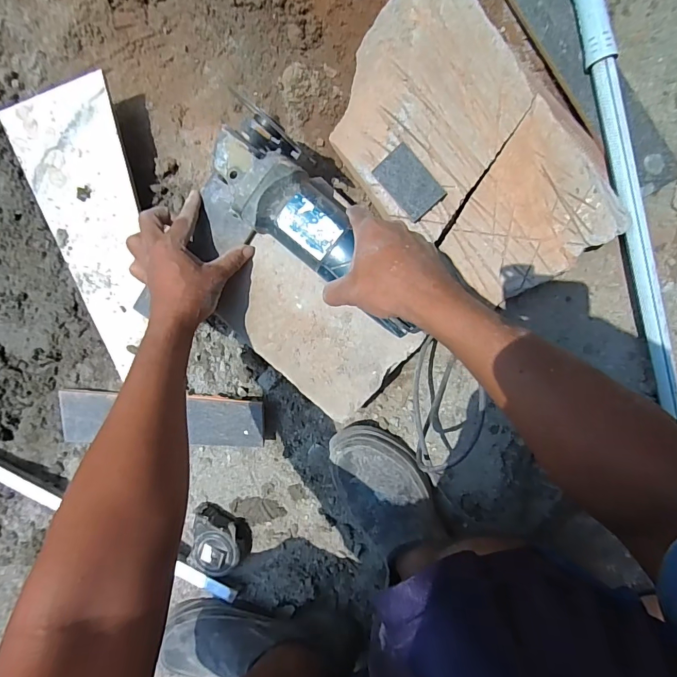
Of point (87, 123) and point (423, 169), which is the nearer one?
point (423, 169)

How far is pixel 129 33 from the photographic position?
20.43 inches

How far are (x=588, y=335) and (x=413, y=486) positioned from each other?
0.960 ft

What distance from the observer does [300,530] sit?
1.942 ft

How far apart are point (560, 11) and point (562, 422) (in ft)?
1.562

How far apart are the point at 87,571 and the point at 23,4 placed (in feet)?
2.193

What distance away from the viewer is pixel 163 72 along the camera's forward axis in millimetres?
528

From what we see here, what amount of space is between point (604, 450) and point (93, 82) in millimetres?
626

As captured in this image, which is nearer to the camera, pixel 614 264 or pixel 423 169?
pixel 423 169

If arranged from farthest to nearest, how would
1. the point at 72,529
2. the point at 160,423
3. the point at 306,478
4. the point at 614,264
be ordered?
the point at 306,478, the point at 614,264, the point at 160,423, the point at 72,529

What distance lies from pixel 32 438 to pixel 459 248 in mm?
658

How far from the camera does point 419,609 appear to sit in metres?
0.164

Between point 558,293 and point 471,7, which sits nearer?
point 471,7

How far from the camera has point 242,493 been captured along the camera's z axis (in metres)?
0.588

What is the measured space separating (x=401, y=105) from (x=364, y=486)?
0.442 metres

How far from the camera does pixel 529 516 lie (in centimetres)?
54.9

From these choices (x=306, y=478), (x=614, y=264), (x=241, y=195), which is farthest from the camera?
(x=306, y=478)

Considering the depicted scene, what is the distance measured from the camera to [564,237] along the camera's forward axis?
0.433 metres

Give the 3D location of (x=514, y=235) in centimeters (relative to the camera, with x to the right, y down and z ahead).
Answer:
(19.4, -11.3, 44.1)

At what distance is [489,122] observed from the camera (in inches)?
16.57

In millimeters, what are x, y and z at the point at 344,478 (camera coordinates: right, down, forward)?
(8, 174, 520)

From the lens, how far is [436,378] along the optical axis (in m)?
0.550

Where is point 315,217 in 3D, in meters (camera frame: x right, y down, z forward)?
(-0.021, -0.111, 0.374)
